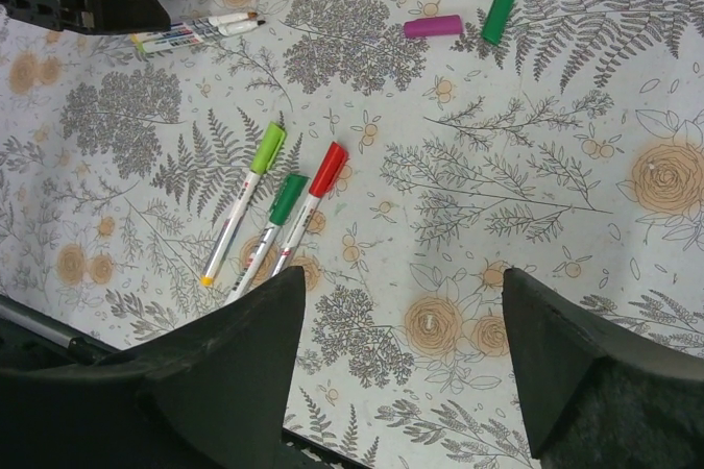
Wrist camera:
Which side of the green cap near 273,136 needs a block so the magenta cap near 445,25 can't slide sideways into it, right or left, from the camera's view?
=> right
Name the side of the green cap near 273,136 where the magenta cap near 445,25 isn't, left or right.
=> left
